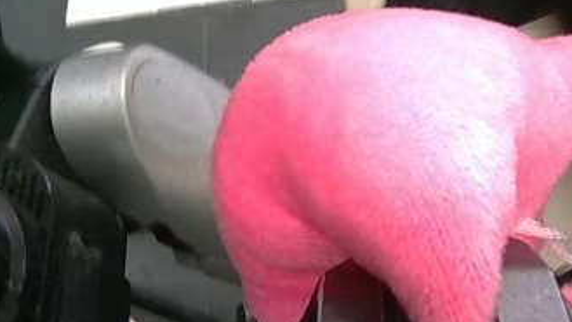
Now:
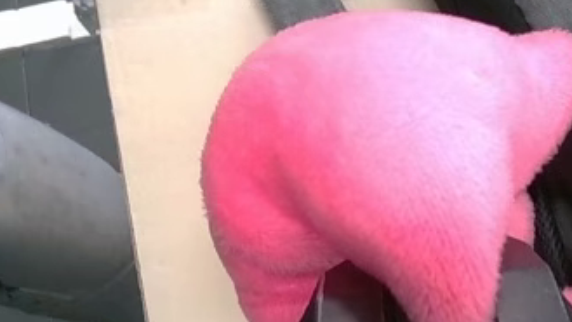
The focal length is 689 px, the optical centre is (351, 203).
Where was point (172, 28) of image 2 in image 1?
hidden
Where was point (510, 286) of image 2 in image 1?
on the gripper
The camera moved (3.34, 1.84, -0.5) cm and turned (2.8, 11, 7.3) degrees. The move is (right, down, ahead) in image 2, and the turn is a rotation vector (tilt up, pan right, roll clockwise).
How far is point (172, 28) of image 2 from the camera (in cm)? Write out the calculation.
Match in image 1: hidden, so can't triangulate
Depth ≈ 19.6 cm
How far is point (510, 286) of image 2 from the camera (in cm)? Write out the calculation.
Match in image 1: it moves with the camera, so can't triangulate
Depth ≈ 7.3 cm
